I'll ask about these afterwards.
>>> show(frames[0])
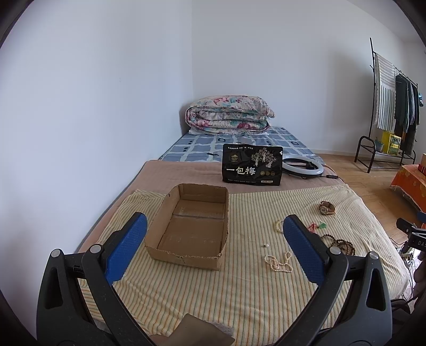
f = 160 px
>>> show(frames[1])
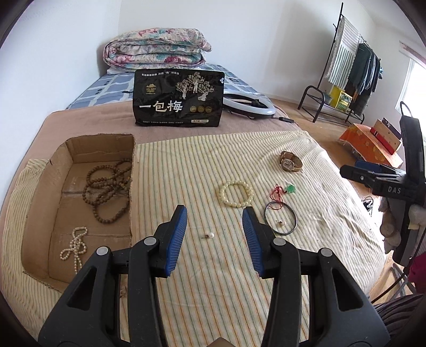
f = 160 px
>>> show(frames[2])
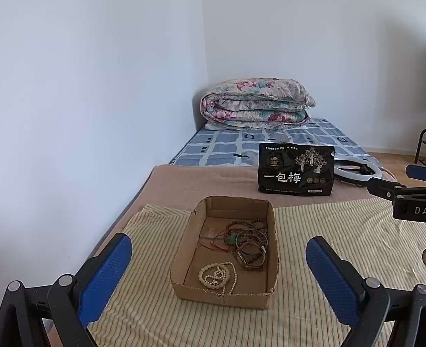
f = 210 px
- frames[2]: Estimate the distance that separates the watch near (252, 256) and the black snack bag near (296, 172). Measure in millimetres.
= 306
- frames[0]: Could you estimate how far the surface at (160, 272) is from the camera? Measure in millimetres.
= 295
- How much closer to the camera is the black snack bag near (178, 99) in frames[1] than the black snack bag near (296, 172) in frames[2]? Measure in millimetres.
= 205
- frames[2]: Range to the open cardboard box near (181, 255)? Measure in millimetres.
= 372
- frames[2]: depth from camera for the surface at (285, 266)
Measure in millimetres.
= 375
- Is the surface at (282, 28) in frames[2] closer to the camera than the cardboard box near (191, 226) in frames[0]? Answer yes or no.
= No
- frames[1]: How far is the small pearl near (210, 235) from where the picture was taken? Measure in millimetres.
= 223
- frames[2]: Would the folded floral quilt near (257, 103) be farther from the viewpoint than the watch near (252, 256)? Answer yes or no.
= Yes
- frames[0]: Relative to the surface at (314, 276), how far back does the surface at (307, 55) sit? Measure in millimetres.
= 1267
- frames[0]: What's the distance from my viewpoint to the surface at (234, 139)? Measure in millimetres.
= 1248
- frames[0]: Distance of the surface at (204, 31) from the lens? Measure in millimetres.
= 1345
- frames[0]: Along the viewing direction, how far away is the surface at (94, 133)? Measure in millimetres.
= 423
